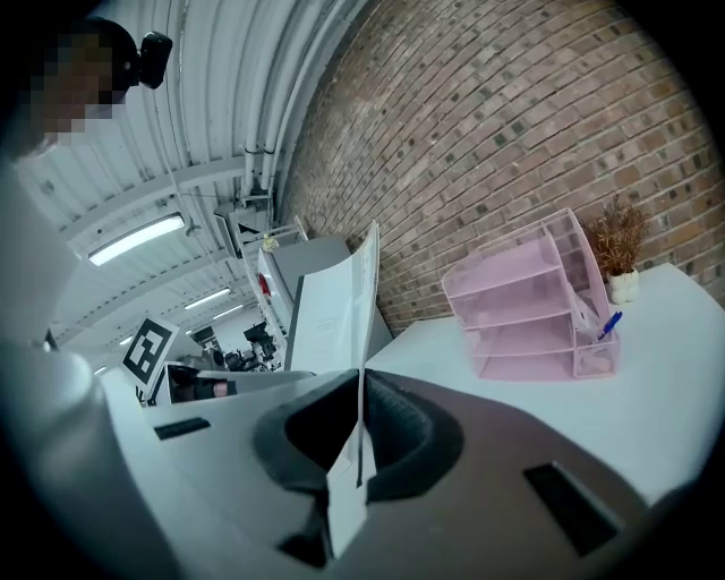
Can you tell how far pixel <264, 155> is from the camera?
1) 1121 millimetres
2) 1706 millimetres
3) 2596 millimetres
1)
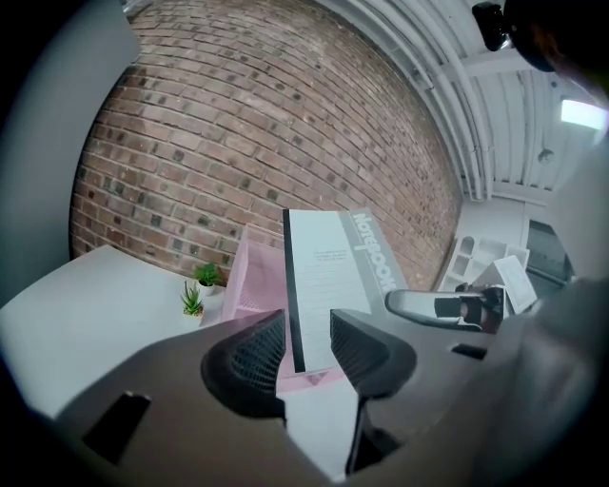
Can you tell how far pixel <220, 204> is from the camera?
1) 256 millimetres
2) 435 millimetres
2)
